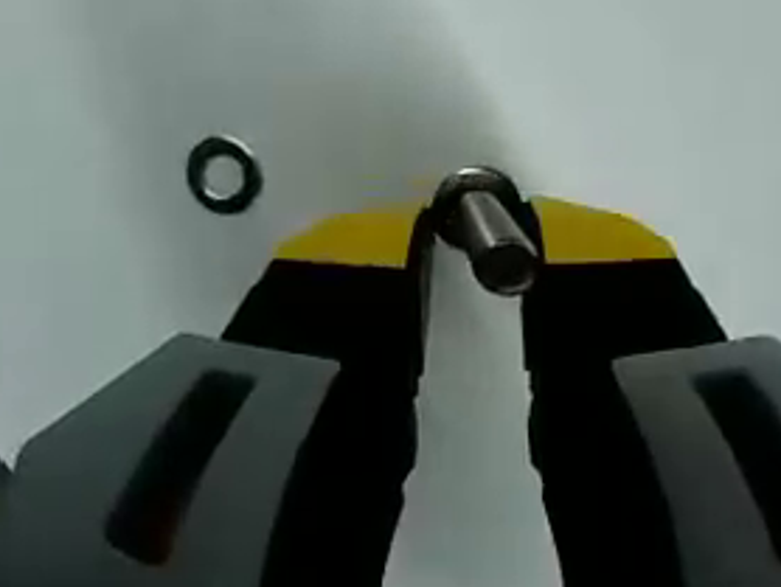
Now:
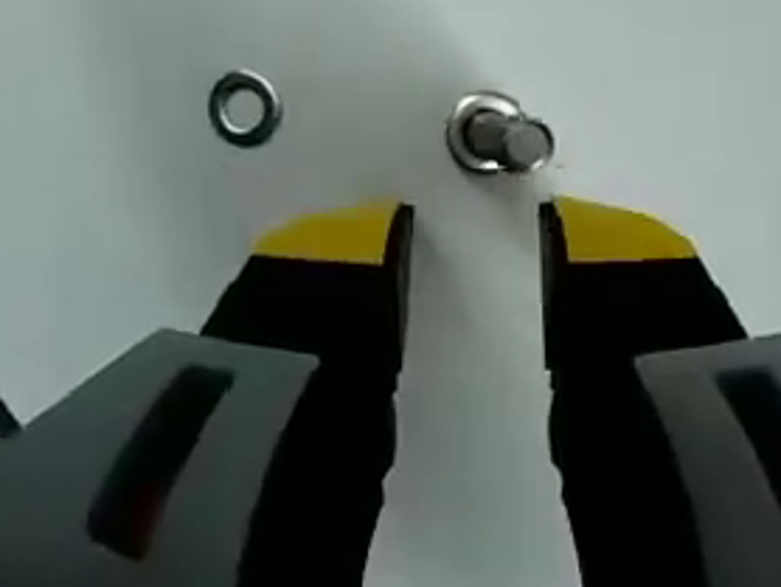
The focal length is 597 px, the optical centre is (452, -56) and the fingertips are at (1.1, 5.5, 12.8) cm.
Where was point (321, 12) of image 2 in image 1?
[307, 70]
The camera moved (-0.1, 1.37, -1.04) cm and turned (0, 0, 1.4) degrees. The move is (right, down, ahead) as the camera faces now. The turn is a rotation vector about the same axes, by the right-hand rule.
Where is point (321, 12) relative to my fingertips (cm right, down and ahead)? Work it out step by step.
In image 1: (307, 70)
Lens distortion: small
Corrected for the turn = (307, 70) rotated by (0, 0, -1.4) degrees = (310, 74)
Parallax in y = 74 - 12 = 62 px
Pixels from centre = 74 - (-56) = 130 px
Depth = (focal length × move down - pixels from centre × move ahead) / parallax = (597 × 1.37 - 130 × (-1.04)) / 62 = (817.89 - (-135.2)) / 62 = 953.09 / 62 = 15.4 cm
Right of the camera = (x - centre x) × depth / focal length = (321 - 452) × 15.4 / 597 = -3.4 cm
Down from the camera = (y - centre y) × depth / focal length = (12 - (-56)) × 15.4 / 597 = 1.8 cm
Offset = (right, down, depth) - fingertips = (-3.4, 1.8, 15.4) - (1.1, 5.5, 12.8) = (-4.5, -3.7, 2.6) cm
Is that point where the fingertips would close? no
